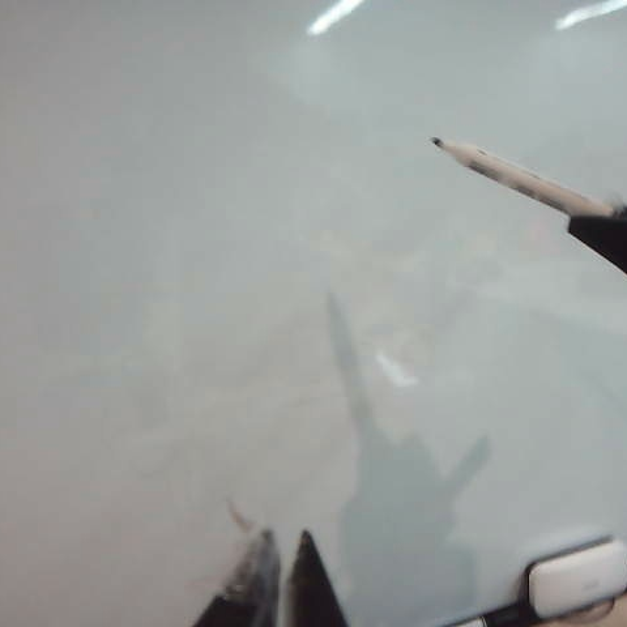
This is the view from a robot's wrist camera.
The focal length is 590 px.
Q1. Estimate the left/right move needed to align the gripper with the marker pen located at (520, 178). Measure in centimeters. Roughly is fine.
A1. right by 12

Q2. How much more forward travel do the fingers need to be level with the whiteboard located at (110, 261)? Measure in centimeters. Roughly is fine. Digits only.
A2. 36

Q3. Give the along-axis distance from the fingertip plane to the marker pen located at (520, 178). Measure in centimeters. Roughly is fine. Digits only.
A3. 31

